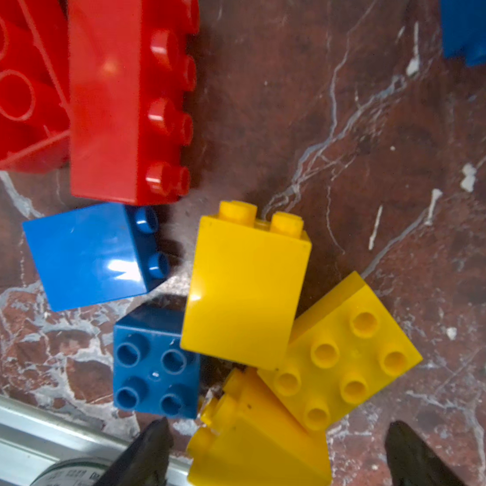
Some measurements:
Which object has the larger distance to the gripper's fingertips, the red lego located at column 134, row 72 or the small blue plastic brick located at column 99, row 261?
red lego
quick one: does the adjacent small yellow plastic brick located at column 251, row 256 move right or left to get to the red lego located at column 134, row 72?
left
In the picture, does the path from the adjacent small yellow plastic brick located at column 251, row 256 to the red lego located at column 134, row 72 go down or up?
up
